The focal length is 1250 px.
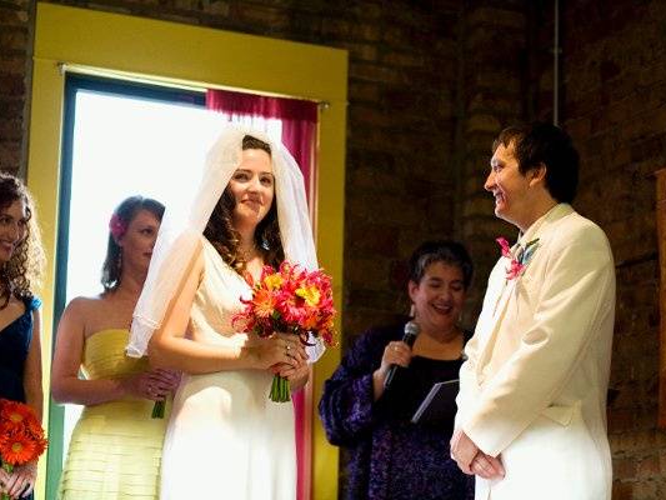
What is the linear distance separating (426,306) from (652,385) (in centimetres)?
114

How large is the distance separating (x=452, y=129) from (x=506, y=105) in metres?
0.29

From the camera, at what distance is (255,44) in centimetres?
583

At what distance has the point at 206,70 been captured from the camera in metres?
5.71

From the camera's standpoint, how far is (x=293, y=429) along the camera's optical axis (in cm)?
352

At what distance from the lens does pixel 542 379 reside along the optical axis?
3.14 metres

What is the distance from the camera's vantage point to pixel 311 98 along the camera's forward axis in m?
5.87

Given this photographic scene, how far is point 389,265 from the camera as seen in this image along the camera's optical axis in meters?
5.97

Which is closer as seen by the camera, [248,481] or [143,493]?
[248,481]

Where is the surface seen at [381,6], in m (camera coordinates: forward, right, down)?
(6.19, 0.24, -1.20)

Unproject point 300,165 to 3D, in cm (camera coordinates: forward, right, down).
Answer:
(580, -15, -39)

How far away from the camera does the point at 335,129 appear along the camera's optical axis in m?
5.90

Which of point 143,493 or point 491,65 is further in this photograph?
point 491,65

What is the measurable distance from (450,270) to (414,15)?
2043 millimetres

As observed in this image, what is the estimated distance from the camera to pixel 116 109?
5.76 metres

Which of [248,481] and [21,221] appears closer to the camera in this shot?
[248,481]

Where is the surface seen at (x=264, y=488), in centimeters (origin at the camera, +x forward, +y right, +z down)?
(336, -18, 64)

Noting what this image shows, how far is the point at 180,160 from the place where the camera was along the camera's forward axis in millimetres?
5817

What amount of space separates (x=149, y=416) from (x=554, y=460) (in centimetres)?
147

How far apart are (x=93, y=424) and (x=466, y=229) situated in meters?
2.55

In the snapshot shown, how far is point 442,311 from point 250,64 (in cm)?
179

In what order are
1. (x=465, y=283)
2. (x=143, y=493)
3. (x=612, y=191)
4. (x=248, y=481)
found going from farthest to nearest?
1. (x=612, y=191)
2. (x=465, y=283)
3. (x=143, y=493)
4. (x=248, y=481)

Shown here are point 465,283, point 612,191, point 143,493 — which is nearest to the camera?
point 143,493
